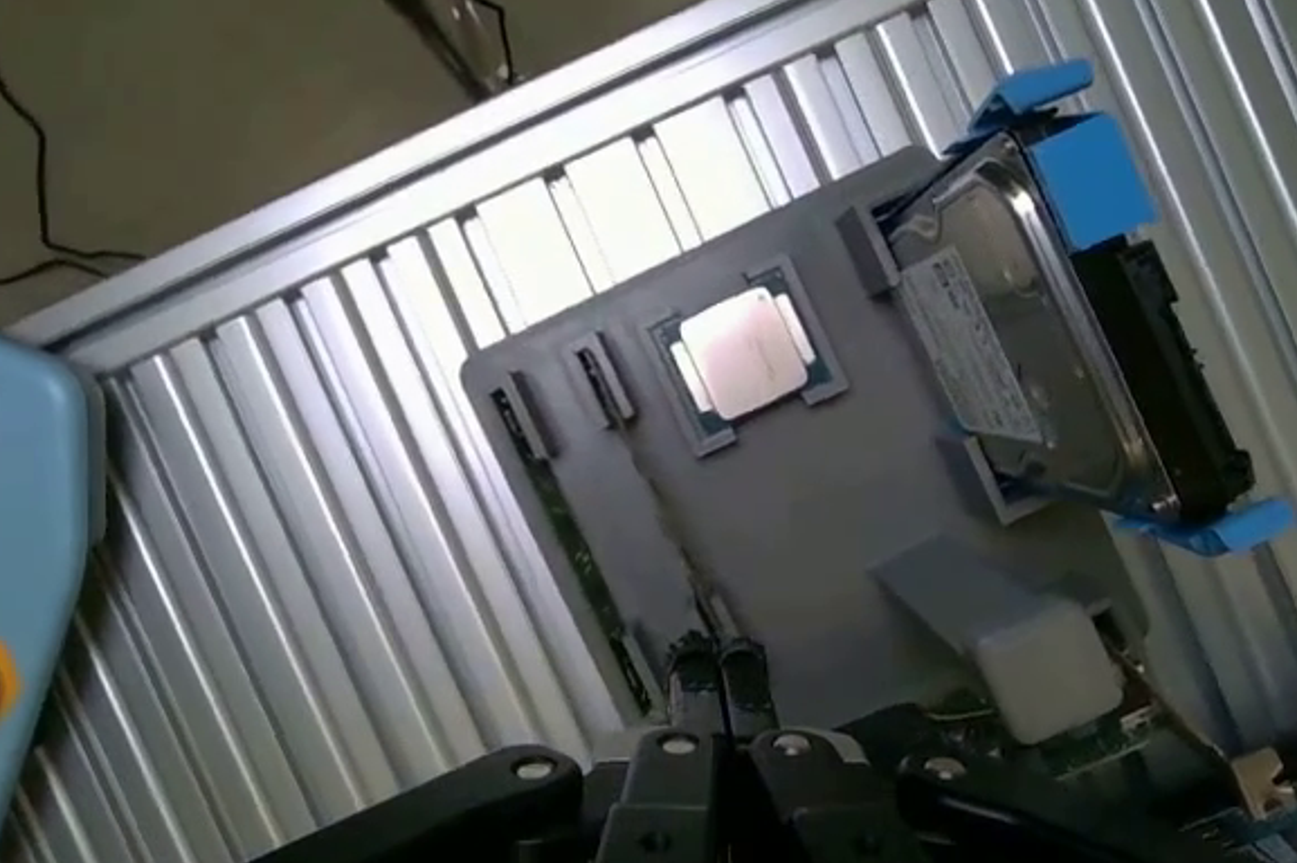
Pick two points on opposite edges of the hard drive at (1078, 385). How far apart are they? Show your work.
Real span ≈ 10.0 cm
Edges: (970, 154), (1140, 516)
Span in the image = √((1140 - 970)² + (516 - 154)²) = 400 px
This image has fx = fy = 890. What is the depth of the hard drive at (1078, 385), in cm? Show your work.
Distance from the camera = focal length × real span / span in the image = 890 × 10.0 / 400 = 22.2 cm
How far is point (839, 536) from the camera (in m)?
0.349
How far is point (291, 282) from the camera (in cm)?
36.1
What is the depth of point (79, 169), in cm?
118.6
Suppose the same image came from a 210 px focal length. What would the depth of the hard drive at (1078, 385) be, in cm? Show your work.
Distance from the camera = focal length × real span / span in the image = 210 × 10.0 / 400 = 5.2 cm
